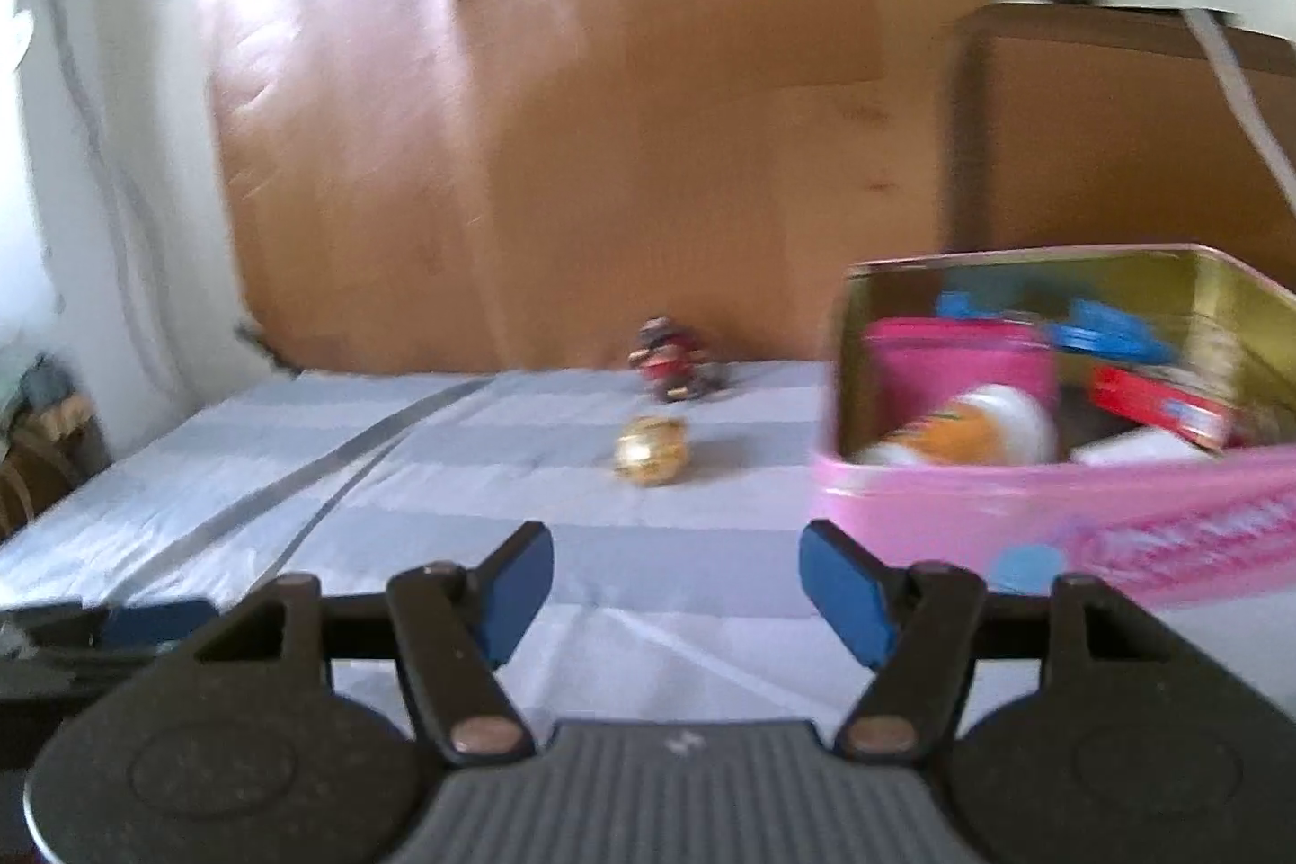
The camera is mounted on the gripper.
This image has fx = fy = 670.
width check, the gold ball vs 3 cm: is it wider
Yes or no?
yes
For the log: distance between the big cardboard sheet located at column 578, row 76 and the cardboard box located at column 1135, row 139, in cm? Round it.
42
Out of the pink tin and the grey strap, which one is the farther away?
grey strap
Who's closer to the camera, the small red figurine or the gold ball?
gold ball
